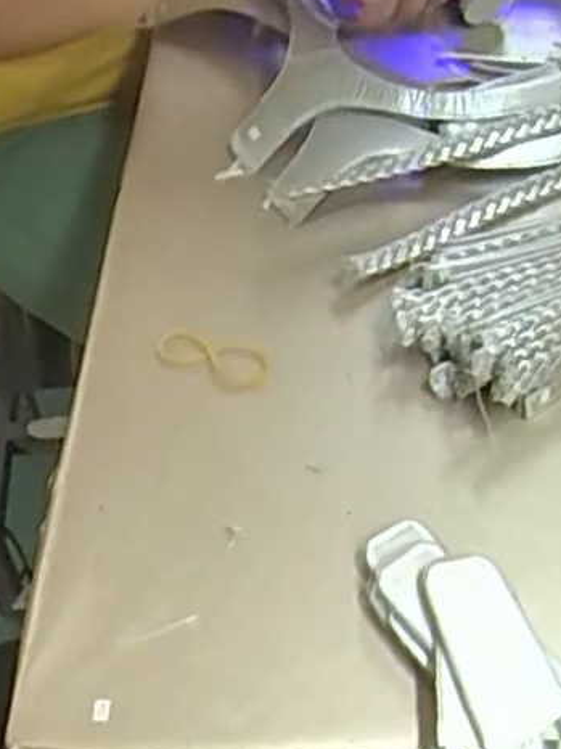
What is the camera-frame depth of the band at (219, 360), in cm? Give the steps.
Edge pixels: (156, 351), (268, 375)
Real span parallel to the image plane: about 4.9 cm
Span in the image = sqrt((268 - 156)^2 + (375 - 351)^2) = 115 px
Focal length: about 1020 px
Distance from the camera = focal length * real span / span in the image = 1020 * 4.9 / 115 = 43.5 cm
